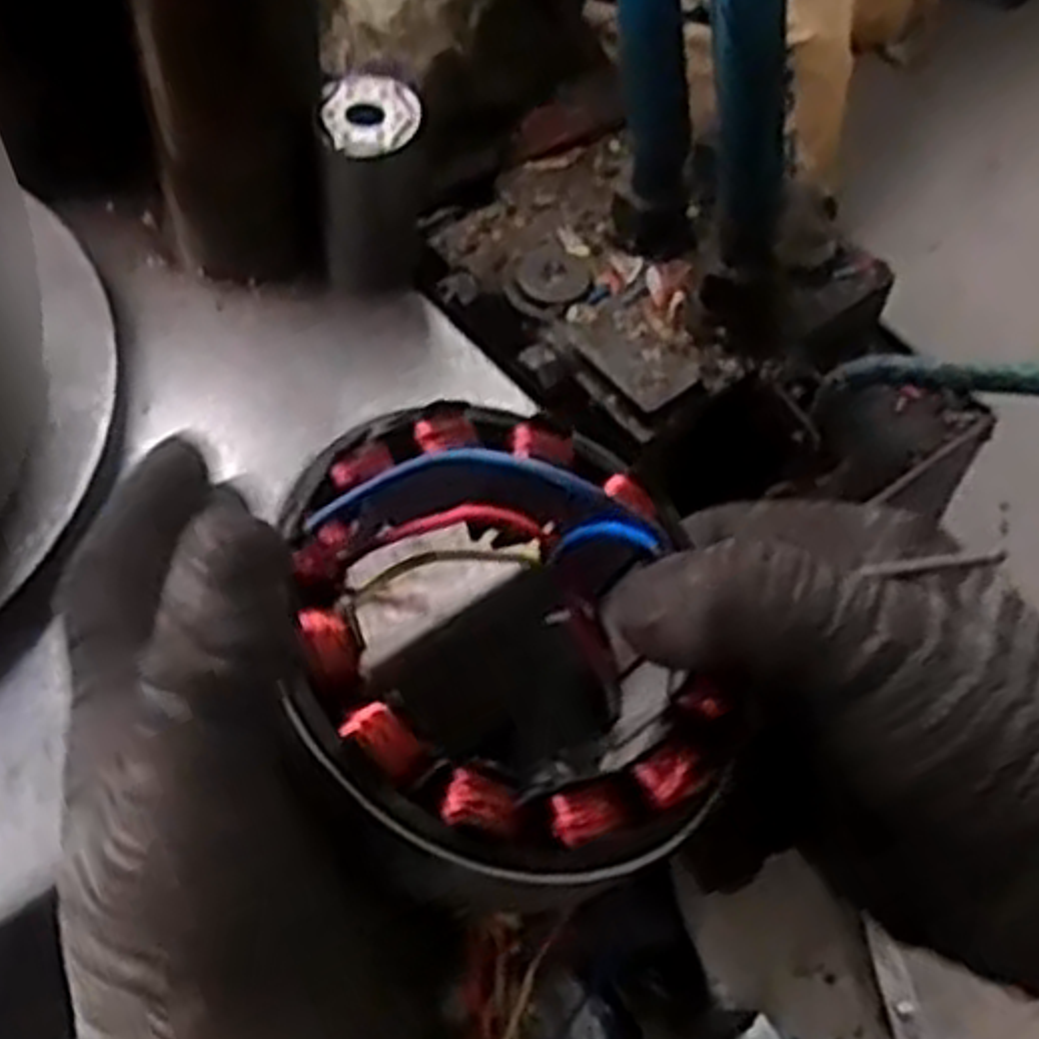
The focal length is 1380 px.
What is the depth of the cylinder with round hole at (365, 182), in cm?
51.1
